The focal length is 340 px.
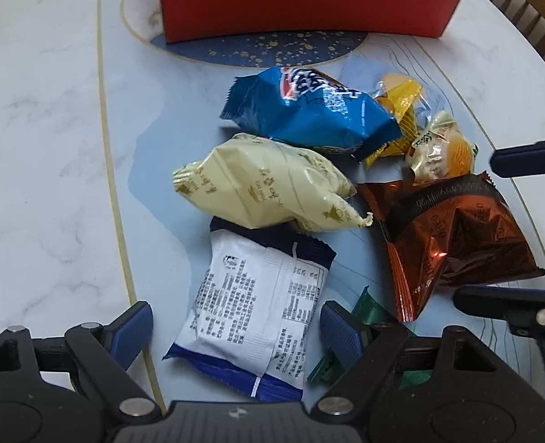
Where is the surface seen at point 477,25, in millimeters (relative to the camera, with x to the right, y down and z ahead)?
(284, -261, 337)

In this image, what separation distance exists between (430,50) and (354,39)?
86 millimetres

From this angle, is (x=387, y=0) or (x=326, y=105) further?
(x=387, y=0)

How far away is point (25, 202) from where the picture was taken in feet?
0.540

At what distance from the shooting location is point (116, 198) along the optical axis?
175mm

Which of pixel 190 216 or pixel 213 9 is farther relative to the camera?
pixel 213 9

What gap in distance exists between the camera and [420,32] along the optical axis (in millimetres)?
280

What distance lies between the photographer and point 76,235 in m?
0.163

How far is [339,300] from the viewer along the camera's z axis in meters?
0.171

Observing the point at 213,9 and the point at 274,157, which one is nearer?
the point at 274,157

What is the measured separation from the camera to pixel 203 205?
145 mm

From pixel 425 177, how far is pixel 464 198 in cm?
4.1

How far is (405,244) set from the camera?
15.2cm

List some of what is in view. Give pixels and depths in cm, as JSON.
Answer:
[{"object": "cream packet", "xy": [263, 182], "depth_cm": 13.6}, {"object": "marble table", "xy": [14, 150], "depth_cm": 17.7}, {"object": "white-and-blue packet", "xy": [258, 300], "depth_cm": 14.8}]

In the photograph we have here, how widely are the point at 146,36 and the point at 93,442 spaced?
0.907 feet

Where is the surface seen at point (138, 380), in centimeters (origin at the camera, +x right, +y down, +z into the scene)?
(-6.3, 7.7, 14.0)

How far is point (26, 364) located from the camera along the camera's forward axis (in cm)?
6.3

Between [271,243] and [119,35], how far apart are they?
0.219 meters
